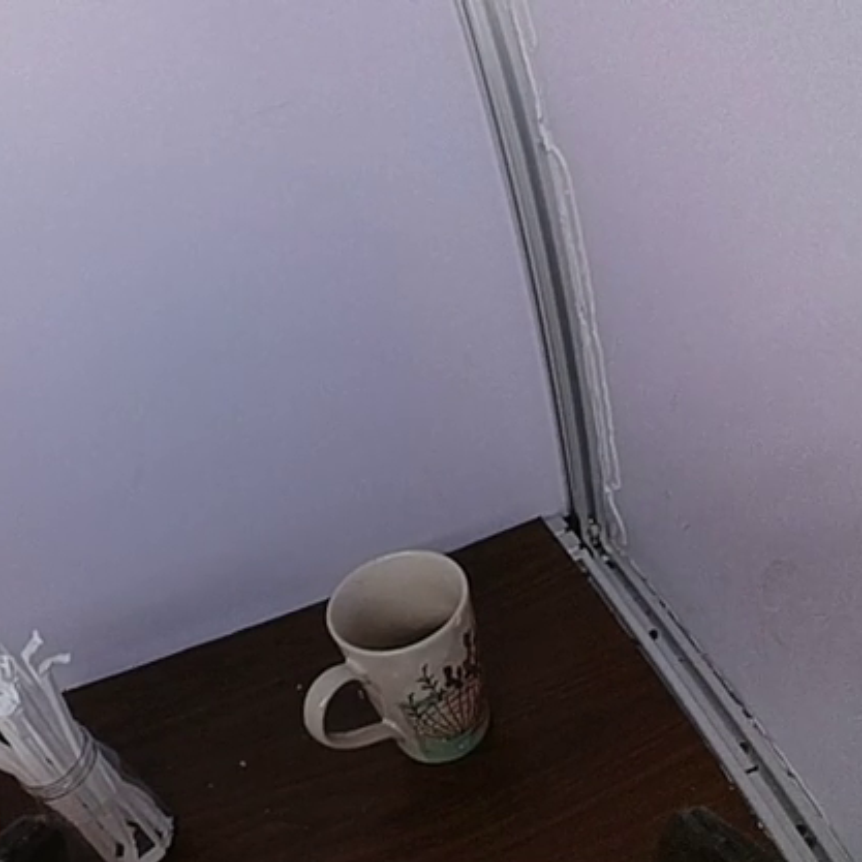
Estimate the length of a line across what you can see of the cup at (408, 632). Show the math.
Actual size ≈ 13.3 cm
Edge pixels: (392, 738), (421, 550)
Size in pixels = √((421 - 392)² + (738 - 550)²) = 190 px
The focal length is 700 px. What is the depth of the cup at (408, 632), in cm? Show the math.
Depth = focal length · actual size / size in pixels = 700 · 13.3 / 190 = 49.0 cm
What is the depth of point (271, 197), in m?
0.499
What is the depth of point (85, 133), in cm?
44.7
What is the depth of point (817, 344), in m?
0.283
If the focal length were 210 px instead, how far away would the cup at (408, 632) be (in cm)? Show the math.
Depth = focal length · actual size / size in pixels = 210 · 13.3 / 190 = 14.7 cm
